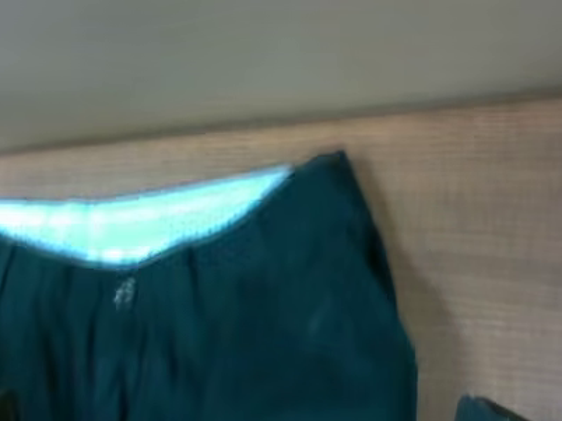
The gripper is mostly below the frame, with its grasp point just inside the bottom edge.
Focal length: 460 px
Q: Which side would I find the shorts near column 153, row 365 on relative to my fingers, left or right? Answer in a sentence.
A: To bring the tool in line with the shorts near column 153, row 365, nudge it left.
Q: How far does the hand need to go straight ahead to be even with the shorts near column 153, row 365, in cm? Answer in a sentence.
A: Along the gripper's pointing direction, the shorts near column 153, row 365 lies ahead of the fingertips by 18 centimetres.
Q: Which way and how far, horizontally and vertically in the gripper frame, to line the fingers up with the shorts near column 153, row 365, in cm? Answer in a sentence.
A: It's 7 centimetres left and 13 centimetres down in the gripper's frame.
